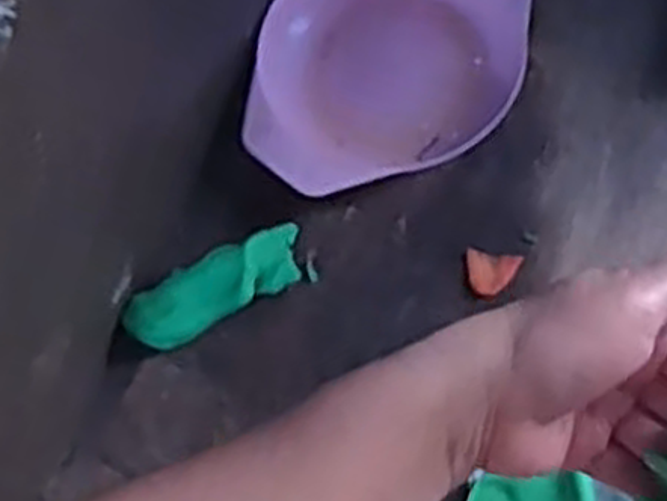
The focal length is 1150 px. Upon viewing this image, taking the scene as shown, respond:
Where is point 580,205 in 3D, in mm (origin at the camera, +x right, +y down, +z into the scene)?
(135, -25, 621)

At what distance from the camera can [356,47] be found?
2.109 ft

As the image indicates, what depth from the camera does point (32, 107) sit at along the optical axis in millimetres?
470

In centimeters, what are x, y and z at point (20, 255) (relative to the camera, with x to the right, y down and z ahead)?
(-13.2, 0.2, 50.1)

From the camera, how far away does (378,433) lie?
1.185 feet

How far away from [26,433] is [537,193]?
29.2 cm

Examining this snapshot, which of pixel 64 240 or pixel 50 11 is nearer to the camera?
pixel 50 11

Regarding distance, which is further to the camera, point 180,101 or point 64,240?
point 180,101

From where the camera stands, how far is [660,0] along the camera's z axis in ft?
2.187

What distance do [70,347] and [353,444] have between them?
0.823ft

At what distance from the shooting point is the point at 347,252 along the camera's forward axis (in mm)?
627

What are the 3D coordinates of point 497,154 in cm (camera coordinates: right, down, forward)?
(9.2, -5.4, 64.1)

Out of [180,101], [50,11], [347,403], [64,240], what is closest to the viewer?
[347,403]

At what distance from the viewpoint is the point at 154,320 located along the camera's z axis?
59.6cm

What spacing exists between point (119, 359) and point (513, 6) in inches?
11.36

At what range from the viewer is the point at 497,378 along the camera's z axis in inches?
14.15

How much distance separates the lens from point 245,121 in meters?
0.634

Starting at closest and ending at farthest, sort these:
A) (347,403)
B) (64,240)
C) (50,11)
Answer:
(347,403) < (50,11) < (64,240)

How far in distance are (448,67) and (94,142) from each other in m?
0.210

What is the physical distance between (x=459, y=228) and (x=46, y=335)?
0.223m

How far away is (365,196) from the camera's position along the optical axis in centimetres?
63.9

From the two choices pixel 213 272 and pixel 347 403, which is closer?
pixel 347 403

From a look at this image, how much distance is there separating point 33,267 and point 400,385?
8.51 inches
